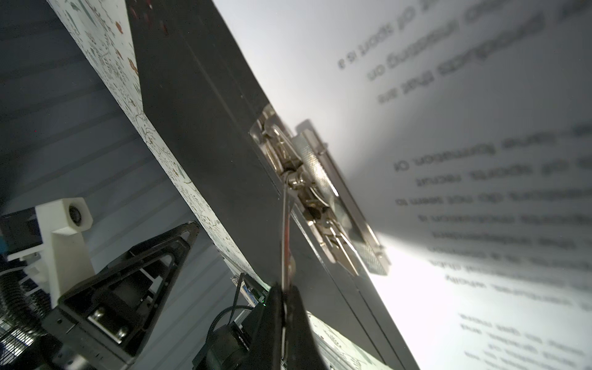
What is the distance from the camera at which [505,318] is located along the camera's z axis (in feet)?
0.219

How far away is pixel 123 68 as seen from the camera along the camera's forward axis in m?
0.249

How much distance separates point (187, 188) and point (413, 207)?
404mm

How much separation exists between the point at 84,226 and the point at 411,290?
271 mm

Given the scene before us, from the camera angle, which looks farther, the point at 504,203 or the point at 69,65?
the point at 69,65

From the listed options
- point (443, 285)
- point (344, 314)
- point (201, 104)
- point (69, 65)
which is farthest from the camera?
point (69, 65)

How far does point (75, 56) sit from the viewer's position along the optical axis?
0.426m

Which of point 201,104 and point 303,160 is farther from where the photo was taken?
point 201,104

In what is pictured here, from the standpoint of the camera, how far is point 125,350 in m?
0.144

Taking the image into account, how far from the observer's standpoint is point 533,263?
53 millimetres

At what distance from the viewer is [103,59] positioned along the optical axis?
297mm

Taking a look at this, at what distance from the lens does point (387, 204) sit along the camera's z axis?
0.074 metres

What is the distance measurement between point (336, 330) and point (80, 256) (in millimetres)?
256

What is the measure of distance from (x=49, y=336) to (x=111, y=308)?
0.082 meters

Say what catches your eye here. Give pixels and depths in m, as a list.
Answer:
- spine clip (307,189): 0.098 m

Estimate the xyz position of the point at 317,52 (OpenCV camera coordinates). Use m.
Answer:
(0.009, -0.036, 0.062)

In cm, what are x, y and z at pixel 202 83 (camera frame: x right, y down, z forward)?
(-4.9, -5.3, 12.2)

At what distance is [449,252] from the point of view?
0.223 feet
